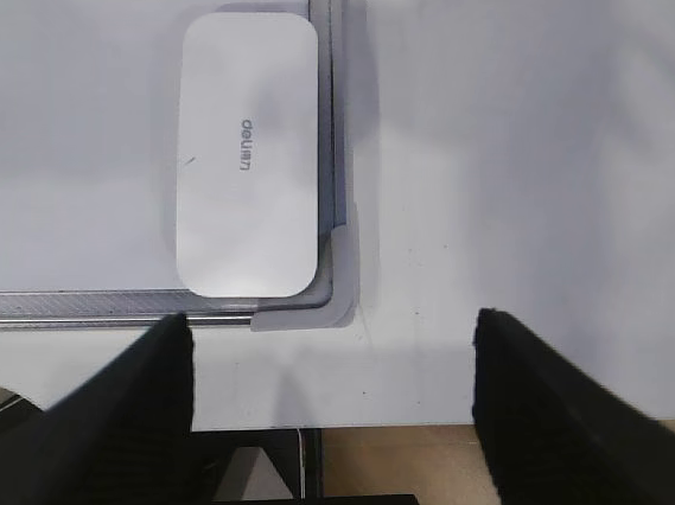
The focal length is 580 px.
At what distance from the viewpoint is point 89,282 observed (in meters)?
0.286

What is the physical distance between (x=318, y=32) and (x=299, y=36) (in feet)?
0.115

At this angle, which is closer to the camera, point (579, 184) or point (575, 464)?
point (575, 464)

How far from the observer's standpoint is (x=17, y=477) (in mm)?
68

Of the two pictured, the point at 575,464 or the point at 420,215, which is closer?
the point at 575,464

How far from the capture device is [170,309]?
27.8cm

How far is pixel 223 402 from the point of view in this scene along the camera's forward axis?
0.283 m

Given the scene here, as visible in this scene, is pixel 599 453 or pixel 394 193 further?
pixel 394 193

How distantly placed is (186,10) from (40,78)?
0.083 meters

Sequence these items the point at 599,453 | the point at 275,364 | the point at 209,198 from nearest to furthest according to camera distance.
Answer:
the point at 599,453
the point at 209,198
the point at 275,364

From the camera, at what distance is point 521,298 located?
287mm

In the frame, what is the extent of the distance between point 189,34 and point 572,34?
194 mm

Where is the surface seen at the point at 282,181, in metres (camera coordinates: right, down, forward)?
(-0.024, -0.031, 0.250)

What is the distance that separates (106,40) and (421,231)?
19.0 centimetres

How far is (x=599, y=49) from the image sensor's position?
0.299m

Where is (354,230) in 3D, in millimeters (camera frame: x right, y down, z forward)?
(8, -11, 290)

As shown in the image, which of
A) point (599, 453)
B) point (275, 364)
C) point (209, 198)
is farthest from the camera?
point (275, 364)

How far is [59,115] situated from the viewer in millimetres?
295

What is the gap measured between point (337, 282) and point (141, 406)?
18.4cm

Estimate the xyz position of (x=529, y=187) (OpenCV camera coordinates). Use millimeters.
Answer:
(97, -33, 292)

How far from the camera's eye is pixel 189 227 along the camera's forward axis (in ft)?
0.816

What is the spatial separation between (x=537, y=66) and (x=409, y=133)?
2.96 inches

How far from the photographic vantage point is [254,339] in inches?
11.25
